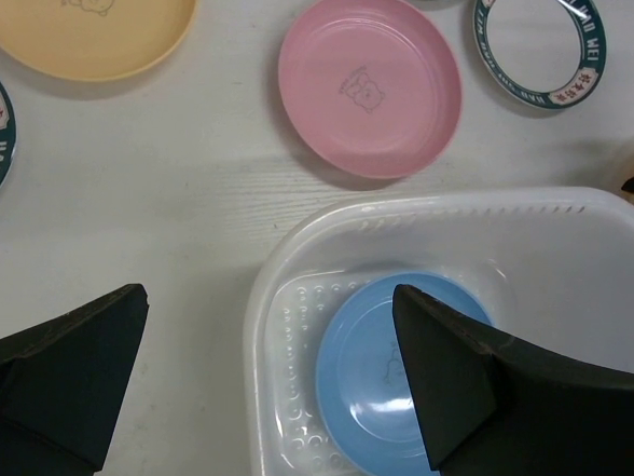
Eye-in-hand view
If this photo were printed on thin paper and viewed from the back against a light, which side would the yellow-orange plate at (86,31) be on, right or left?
Right.
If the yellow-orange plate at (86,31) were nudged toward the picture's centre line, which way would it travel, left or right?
Right.
